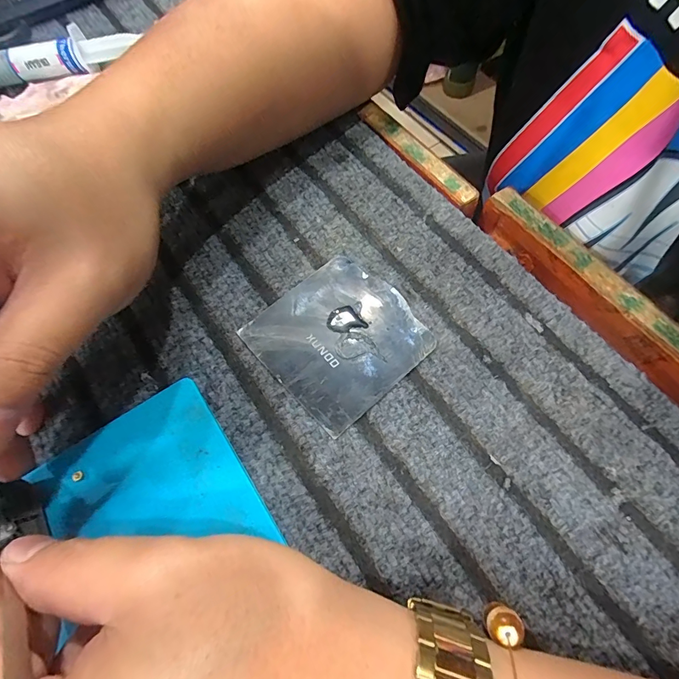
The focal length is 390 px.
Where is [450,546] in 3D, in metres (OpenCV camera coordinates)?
(0.047, 0.089, 0.168)

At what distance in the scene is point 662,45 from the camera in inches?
6.49

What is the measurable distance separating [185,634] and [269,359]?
0.125m

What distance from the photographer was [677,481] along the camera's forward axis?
0.175 meters

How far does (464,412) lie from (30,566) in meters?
0.177

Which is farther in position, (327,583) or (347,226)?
(347,226)

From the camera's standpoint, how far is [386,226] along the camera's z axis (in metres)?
0.238

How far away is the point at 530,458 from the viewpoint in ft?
0.595

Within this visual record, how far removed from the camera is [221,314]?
217 mm

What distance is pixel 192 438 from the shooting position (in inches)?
7.32

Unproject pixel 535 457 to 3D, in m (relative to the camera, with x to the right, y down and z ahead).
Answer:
(0.090, 0.055, 0.181)

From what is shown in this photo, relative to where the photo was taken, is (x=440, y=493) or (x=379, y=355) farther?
(x=379, y=355)

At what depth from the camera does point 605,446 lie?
18.3 cm

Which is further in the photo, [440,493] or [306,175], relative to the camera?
[306,175]

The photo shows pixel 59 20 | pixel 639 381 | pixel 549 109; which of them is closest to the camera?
pixel 639 381

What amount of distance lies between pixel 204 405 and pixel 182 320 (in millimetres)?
52

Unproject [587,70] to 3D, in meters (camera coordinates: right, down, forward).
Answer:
(0.126, -0.137, 0.201)

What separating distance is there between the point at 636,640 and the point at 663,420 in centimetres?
9.4

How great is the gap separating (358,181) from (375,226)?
0.124ft

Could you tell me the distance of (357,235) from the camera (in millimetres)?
236

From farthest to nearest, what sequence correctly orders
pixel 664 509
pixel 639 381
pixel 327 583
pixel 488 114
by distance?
pixel 488 114
pixel 639 381
pixel 664 509
pixel 327 583

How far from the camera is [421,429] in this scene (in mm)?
188

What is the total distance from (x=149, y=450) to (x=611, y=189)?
0.270m
